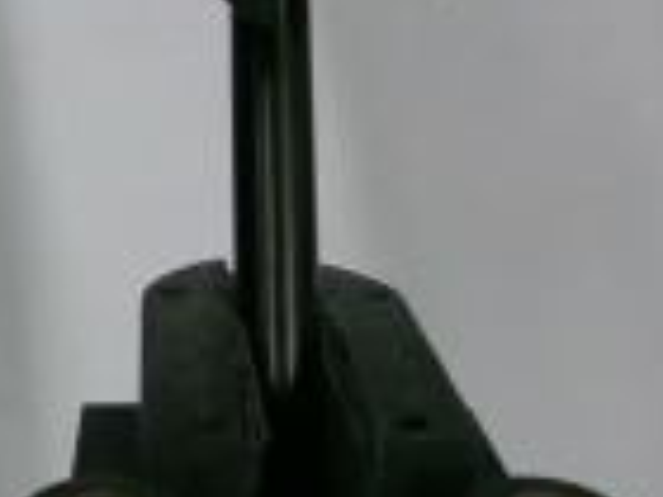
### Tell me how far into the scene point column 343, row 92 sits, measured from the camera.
Roughly 0.216 metres.

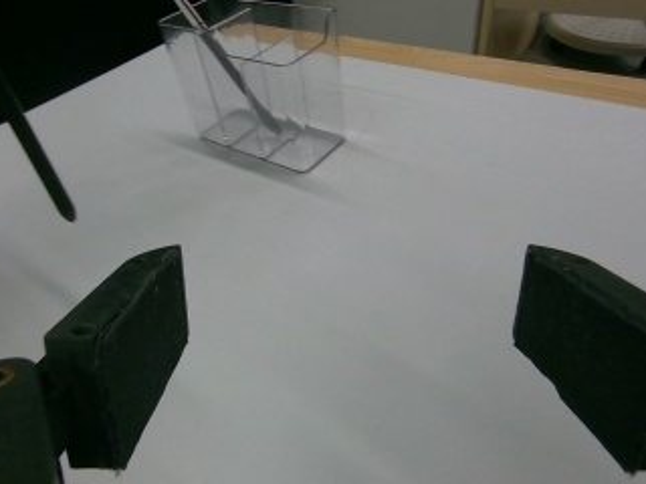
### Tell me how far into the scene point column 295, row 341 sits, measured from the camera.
Roughly 0.231 metres.

